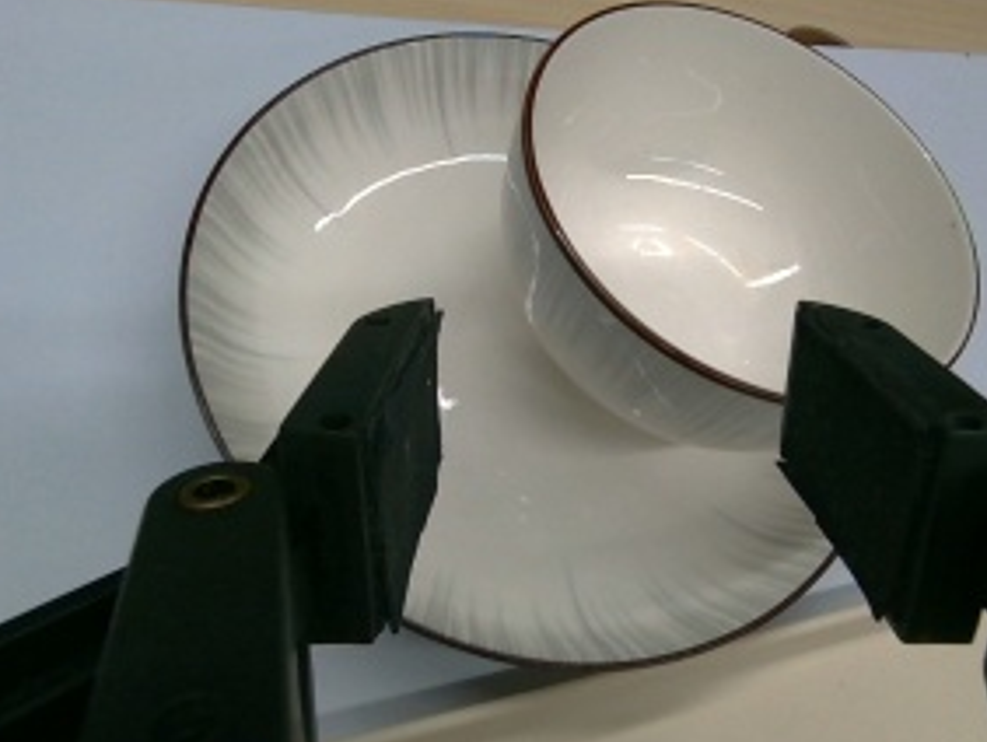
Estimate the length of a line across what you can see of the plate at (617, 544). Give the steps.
Actual size ≈ 16.3 cm
Edges: (291, 85), (619, 664)
Size in pixels = √((619 - 291)² + (664 - 85)²) = 665 px
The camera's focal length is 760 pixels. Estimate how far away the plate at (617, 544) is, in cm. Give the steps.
Distance = focal length × actual size / size in pixels = 760 × 16.3 / 665 = 18.6 cm
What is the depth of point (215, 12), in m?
0.24
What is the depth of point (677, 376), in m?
0.14
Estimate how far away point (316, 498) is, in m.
0.08
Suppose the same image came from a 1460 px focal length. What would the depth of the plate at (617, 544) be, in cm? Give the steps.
Distance = focal length × actual size / size in pixels = 1460 × 16.3 / 665 = 35.8 cm
